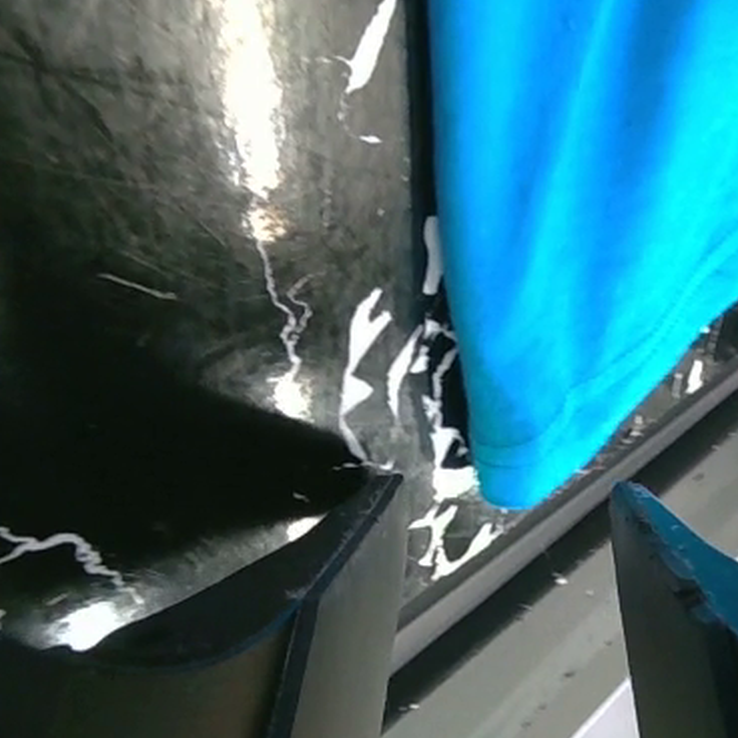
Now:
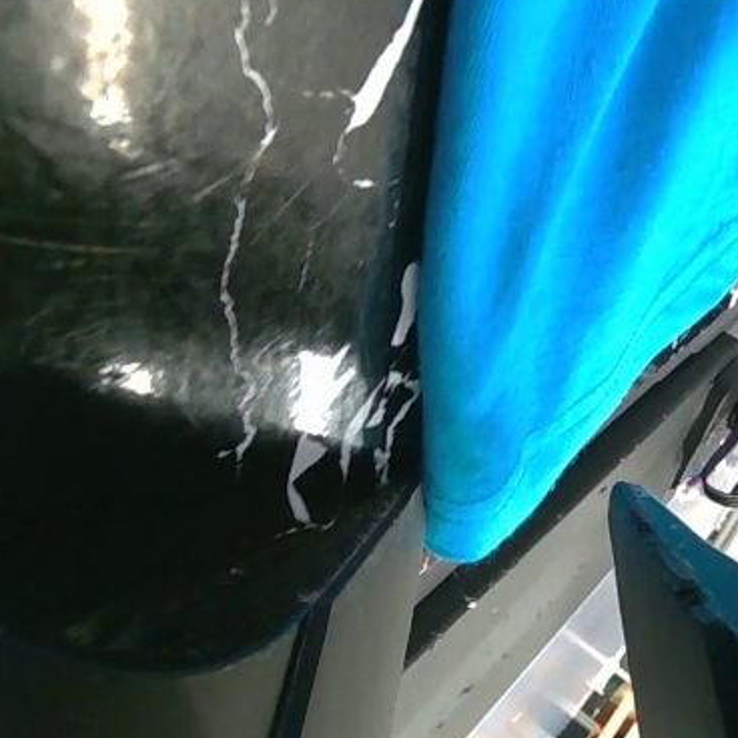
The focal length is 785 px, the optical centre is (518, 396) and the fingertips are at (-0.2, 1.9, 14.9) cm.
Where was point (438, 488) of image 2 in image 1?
[479, 433]
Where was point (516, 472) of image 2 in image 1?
[559, 420]
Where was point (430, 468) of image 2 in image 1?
[469, 414]
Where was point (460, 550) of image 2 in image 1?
[512, 497]
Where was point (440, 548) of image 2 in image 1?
[493, 496]
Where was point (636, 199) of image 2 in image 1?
[648, 153]
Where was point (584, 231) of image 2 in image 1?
[599, 186]
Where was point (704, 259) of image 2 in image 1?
out of view
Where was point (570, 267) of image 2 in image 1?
[590, 222]
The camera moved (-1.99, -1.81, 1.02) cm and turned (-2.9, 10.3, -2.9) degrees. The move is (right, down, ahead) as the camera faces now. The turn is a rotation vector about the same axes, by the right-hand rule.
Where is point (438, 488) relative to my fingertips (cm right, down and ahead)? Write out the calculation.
Match in image 1: (479, 433)
Lens distortion: small
With the camera's turn undone = (479, 433) rotated by (2.9, -10.3, 2.9) degrees = (334, 388)
Disparity in x = 334 - 438 = -104 px
Pixels from centre = 334 - 518 = -184 px
Depth = (focal length * move right - pixels from centre * move ahead) / disparity = (785 * (-1.99) - (-184) * 1.02) / (-104) = (-1562.15 - (-187.68)) / (-104) = -1374.47 / (-104) = 13.2 cm
Right of the camera = (x - centre x) * depth / focal length = (438 - 518) * 13.2 / 785 = -1.3 cm
Down from the camera = (y - centre y) * depth / focal length = (488 - 396) * 13.2 / 785 = 1.5 cm
From the fingertips = (right, down, depth) - fingertips = (-1.3, 1.5, 13.2) - (-0.2, 1.9, 14.9) = (-1.1, -0.4, -1.7) cm
Between the fingers? maybe
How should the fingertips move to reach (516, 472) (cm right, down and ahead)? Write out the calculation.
Match in image 1: (559, 420)
Lens distortion: small
With the camera's turn undone = (559, 420) rotated by (2.9, -10.3, 2.9) degrees = (417, 379)
Disparity in x = 417 - 516 = -99 px
Pixels from centre = 417 - 518 = -101 px
Depth = (focal length * move right - pixels from centre * move ahead) / disparity = (785 * (-1.99) - (-101) * 1.02) / (-99) = (-1562.15 - (-103.02)) / (-99) = -1459.13 / (-99) = 14.7 cm
Right of the camera = (x - centre x) * depth / focal length = (516 - 518) * 14.7 / 785 = 0.0 cm
Down from the camera = (y - centre y) * depth / focal length = (472 - 396) * 14.7 / 785 = 1.4 cm
From the fingertips = (right, down, depth) - fingertips = (0.0, 1.4, 14.7) - (-0.2, 1.9, 14.9) = (0.2, -0.5, -0.2) cm
Between the fingers? yes
